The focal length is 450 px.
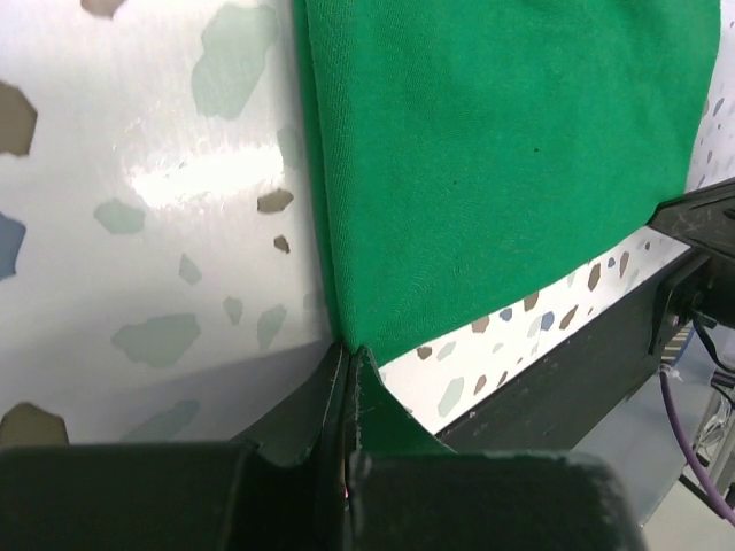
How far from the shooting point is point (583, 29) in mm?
170

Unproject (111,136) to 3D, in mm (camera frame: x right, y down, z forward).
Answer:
(-53, -29, 89)

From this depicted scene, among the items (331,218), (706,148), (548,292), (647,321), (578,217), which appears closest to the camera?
(331,218)

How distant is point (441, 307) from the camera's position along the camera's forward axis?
0.17m

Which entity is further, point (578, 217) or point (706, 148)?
point (706, 148)

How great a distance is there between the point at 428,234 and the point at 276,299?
0.06 meters

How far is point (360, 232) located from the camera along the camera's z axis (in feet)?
0.44

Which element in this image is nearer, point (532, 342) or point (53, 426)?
point (53, 426)

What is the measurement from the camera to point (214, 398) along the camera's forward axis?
4.96 inches

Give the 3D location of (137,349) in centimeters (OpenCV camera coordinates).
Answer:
(-5.7, 1.7, 10.7)

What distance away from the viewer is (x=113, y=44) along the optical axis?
0.277 feet

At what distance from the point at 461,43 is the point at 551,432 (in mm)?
259

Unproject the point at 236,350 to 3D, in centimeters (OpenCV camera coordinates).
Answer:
(-3.9, 2.0, 12.5)

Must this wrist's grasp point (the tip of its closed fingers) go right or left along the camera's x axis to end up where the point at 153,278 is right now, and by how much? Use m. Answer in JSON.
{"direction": "left", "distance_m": 0.044}

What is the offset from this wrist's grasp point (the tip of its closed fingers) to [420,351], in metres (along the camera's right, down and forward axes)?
(0.027, 0.005, 0.034)

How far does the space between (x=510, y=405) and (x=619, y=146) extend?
146 mm

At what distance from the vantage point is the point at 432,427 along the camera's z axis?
20.8 centimetres

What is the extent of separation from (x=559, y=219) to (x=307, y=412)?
0.525 feet

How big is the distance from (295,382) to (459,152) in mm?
93

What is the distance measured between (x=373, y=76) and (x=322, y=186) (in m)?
0.03

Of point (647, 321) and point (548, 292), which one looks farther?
point (647, 321)

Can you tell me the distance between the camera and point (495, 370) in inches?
9.04

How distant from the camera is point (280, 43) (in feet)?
0.34

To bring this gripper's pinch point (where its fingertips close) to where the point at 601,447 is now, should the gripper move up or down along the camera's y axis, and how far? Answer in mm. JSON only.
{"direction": "down", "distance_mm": 123}

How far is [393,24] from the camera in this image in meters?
0.12

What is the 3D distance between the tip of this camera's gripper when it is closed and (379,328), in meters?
0.01

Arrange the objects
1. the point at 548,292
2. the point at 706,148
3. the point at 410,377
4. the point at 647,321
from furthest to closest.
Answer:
the point at 647,321
the point at 706,148
the point at 548,292
the point at 410,377
